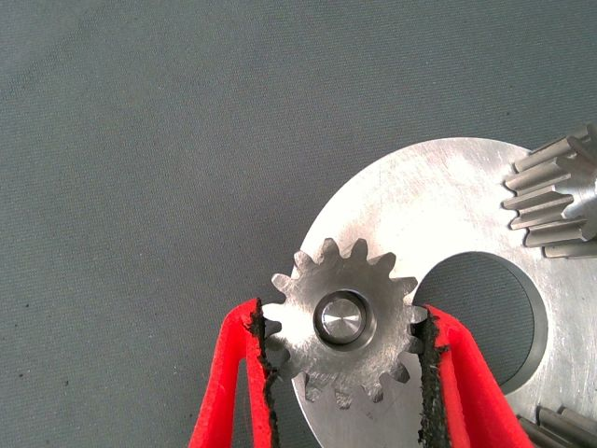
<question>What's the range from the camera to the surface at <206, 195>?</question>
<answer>13.5 cm</answer>
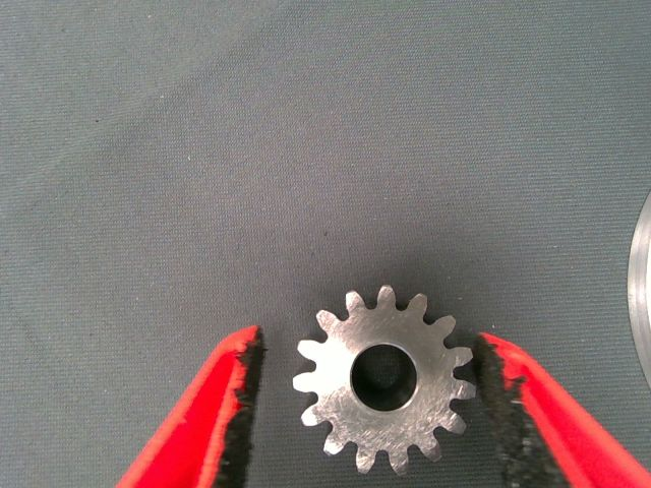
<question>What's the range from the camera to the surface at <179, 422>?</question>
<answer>6.2 cm</answer>
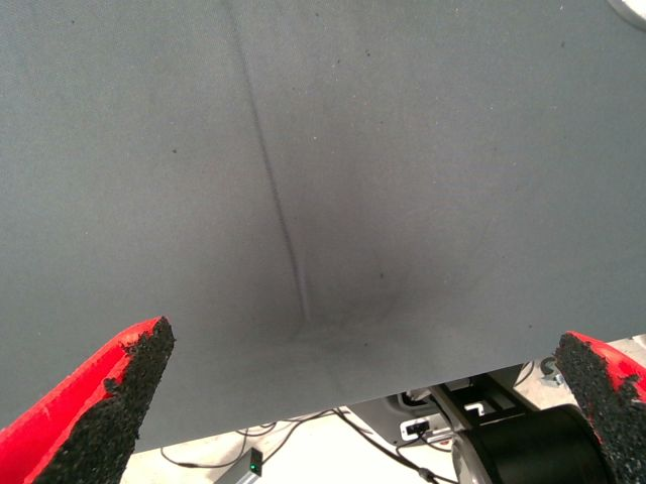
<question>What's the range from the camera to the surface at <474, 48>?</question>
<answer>19.4 cm</answer>
